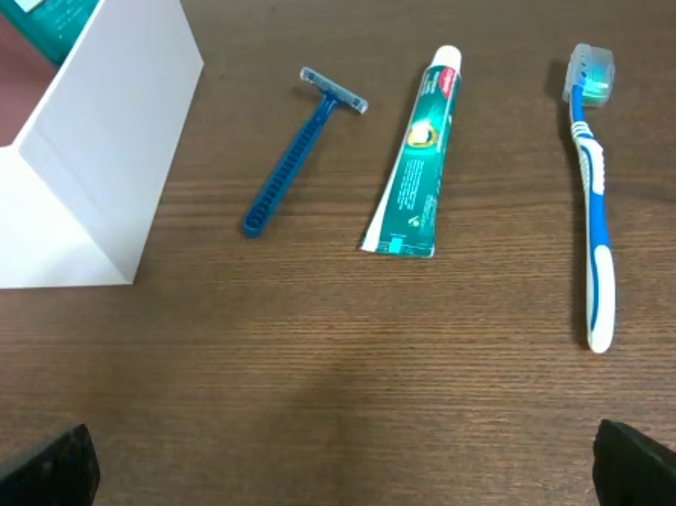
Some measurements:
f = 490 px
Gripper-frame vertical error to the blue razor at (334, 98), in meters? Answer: Up: 0.042 meters.
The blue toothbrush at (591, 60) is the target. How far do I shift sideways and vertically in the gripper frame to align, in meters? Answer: Right: 0.145 meters / up: 0.065 meters.
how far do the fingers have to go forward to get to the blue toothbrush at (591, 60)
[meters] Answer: 0.232 meters.
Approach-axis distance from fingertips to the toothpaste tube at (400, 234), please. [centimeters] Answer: 15.2 centimeters.
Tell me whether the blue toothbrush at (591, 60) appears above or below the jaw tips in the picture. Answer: Above.
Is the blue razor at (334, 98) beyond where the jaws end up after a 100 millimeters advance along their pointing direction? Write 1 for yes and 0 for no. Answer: 1
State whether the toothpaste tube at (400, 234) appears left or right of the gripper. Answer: Right.
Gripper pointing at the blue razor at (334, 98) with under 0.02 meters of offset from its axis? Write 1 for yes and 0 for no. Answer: 0
